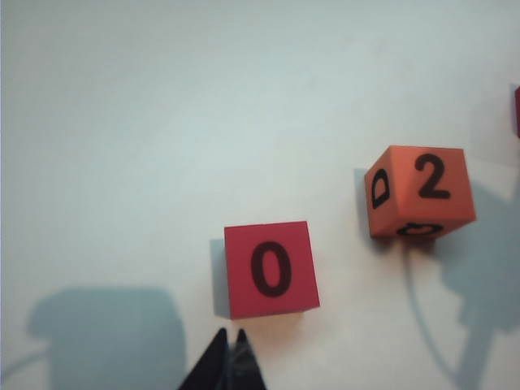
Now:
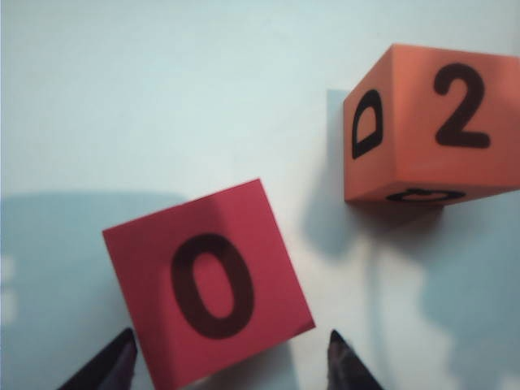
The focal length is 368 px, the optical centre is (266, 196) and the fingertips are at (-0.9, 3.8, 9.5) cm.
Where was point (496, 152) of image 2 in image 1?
[454, 200]
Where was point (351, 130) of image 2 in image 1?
[371, 192]
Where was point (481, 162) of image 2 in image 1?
[447, 206]
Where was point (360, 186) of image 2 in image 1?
[378, 224]
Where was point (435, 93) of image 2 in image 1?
[416, 170]
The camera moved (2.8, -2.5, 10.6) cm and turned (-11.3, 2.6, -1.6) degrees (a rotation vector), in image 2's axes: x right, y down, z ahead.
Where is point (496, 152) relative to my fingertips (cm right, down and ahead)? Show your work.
Match in image 1: (454, 200)
Lens distortion: small
Corrected for the turn = (454, 200) rotated by (11.3, -2.6, 1.6) degrees = (437, 132)
Parallax in x = 437 - 496 = -59 px
Pixels from centre = 437 - 266 = 171 px
Depth = (focal length * move right - pixels from centre * move ahead) / parallax = (368 * 2.8 - 171 * 10.6) / (-59) = (1030.4 - 1812.6) / (-59) = -782.2 / (-59) = 13.3 cm
Right of the camera = (x - centre x) * depth / focal length = (496 - 266) * 13.3 / 368 = 8.3 cm
Down from the camera = (y - centre y) * depth / focal length = (152 - 196) * 13.3 / 368 = -1.6 cm
Offset = (right, down, depth) - fingertips = (8.3, -1.6, 13.3) - (-0.9, 3.8, 9.5) = (9.2, -5.4, 3.8) cm
If I closed now, would that point be between the fingertips? no
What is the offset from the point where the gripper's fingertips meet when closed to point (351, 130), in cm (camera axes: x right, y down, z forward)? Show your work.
Match in image 1: (371, 192)
Lens distortion: small
Corrected for the turn = (371, 192) rotated by (11.3, -2.6, 1.6) degrees = (356, 122)
Parallax in y = 122 - 130 = -8 px, too small to triangulate
Depth by eye ~ 16.9 cm
Right of the camera = (x - centre x) * depth / focal length = (351 - 266) * 16.9 / 368 = 3.9 cm
Down from the camera = (y - centre y) * depth / focal length = (130 - 196) * 16.9 / 368 = -3.0 cm
Offset = (right, down, depth) - fingertips = (3.9, -3.0, 16.9) - (-0.9, 3.8, 9.5) = (4.8, -6.8, 7.4) cm
If I closed now, would that point be between the fingertips? no
